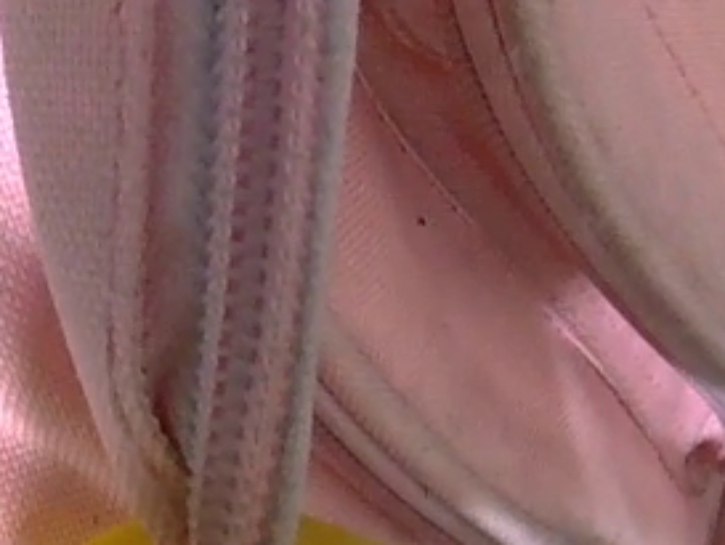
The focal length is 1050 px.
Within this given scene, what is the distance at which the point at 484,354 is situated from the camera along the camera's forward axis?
140 millimetres

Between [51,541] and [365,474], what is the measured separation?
0.139 ft

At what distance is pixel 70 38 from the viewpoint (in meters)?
0.07

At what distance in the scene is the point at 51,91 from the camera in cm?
7.5

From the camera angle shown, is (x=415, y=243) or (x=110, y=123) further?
(x=415, y=243)

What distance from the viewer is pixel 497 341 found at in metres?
0.14

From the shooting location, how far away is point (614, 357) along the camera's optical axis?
0.16 metres

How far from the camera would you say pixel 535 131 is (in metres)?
0.12

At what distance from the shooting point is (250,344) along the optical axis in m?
0.07

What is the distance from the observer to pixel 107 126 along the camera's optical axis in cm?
7.4

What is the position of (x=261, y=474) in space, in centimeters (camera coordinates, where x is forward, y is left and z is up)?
(7.7, 0.8, -1.5)

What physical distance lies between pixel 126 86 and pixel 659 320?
9.8 centimetres

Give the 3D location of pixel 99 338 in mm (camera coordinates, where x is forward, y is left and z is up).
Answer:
(78, 20, -5)

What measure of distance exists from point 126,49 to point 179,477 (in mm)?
33

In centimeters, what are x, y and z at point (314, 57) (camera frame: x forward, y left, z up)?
(7.1, 0.3, 1.5)

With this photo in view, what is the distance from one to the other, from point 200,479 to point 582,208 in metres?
0.07

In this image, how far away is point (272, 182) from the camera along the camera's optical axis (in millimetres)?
73

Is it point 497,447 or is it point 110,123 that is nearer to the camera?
point 110,123

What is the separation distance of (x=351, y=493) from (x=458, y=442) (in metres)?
0.01
